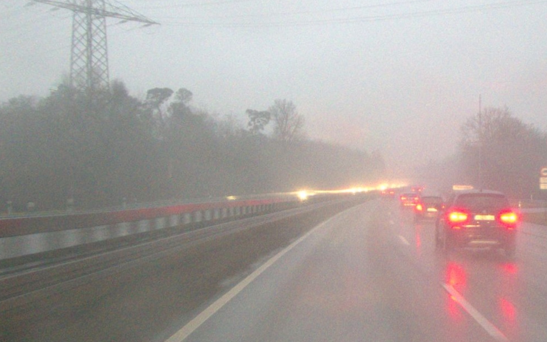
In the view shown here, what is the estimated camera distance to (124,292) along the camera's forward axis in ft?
44.6

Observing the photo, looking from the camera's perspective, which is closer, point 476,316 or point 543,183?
point 476,316

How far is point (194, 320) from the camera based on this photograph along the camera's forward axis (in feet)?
35.0

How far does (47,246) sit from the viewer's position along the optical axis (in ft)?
37.0

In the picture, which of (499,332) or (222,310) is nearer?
(499,332)

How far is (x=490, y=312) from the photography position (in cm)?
1139

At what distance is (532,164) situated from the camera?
51.2 metres

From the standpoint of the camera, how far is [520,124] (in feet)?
169

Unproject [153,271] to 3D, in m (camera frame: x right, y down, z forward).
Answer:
(-2.16, 1.73, 16.42)

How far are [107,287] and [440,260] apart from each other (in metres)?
9.29

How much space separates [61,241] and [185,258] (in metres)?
8.20

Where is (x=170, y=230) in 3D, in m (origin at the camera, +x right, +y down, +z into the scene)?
(-2.02, 1.12, 17.87)

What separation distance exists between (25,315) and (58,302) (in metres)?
0.52

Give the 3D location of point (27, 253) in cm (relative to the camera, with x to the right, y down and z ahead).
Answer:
(-260, 83, 982)

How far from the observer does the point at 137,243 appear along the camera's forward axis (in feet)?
50.1

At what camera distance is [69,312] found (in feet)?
37.4

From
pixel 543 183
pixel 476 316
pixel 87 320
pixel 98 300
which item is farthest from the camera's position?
pixel 543 183

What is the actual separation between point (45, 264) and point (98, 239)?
171 centimetres

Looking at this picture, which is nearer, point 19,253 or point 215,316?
point 19,253

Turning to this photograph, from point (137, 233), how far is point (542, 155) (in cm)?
4007

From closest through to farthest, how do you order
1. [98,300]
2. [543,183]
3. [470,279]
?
[98,300], [470,279], [543,183]

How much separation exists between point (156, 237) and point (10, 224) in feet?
25.1

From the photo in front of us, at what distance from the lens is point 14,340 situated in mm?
9305
